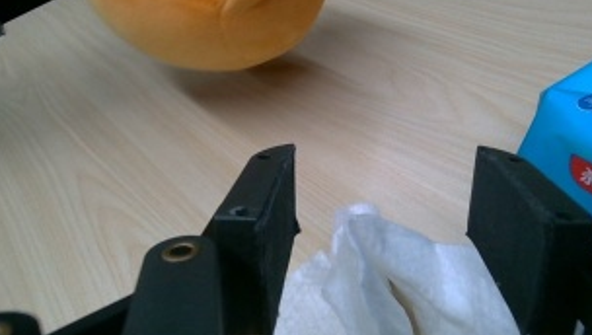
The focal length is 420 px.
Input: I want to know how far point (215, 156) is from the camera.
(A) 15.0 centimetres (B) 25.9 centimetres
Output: B
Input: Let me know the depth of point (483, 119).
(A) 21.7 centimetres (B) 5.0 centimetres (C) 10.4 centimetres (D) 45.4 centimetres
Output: A
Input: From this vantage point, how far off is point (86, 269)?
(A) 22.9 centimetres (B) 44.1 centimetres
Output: A
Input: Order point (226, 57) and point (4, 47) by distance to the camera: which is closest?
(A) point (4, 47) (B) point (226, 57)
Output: B
